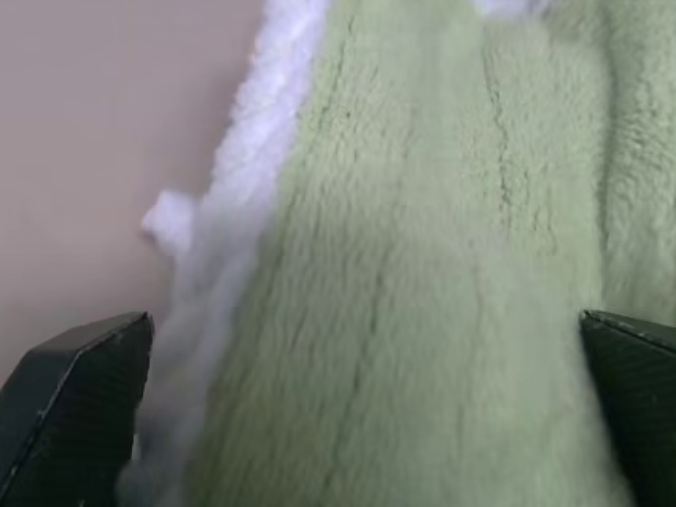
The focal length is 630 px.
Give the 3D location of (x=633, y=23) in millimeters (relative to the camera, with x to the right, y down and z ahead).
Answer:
(53, -42, 118)

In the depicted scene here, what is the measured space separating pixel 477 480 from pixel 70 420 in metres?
0.047

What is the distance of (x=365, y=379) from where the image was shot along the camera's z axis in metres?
0.075

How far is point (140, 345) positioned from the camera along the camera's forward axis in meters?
0.088

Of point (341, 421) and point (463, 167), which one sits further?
point (463, 167)

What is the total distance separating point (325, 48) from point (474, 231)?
0.038 metres

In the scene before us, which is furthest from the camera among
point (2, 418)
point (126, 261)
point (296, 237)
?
point (126, 261)

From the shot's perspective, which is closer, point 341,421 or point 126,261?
point 341,421

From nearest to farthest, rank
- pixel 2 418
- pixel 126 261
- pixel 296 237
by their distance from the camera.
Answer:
pixel 2 418 → pixel 296 237 → pixel 126 261

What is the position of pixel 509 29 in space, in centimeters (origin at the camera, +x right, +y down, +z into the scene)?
(3.5, -4.6, 13.4)

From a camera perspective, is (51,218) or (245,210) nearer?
(245,210)

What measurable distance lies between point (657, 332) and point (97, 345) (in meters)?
0.072

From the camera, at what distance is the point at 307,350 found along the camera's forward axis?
7.6 centimetres

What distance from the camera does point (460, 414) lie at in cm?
7.6

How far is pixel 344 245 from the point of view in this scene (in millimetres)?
84

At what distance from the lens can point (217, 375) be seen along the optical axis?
0.253ft

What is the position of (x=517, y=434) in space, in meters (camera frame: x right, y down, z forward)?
(0.022, 0.022, 0.077)

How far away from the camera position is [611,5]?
0.405 ft

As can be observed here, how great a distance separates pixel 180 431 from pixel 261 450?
1.1cm

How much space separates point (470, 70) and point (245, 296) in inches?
2.78

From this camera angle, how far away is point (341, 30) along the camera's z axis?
10.6 centimetres

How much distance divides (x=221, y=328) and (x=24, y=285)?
8.0 centimetres

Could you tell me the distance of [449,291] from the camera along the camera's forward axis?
8.5 centimetres
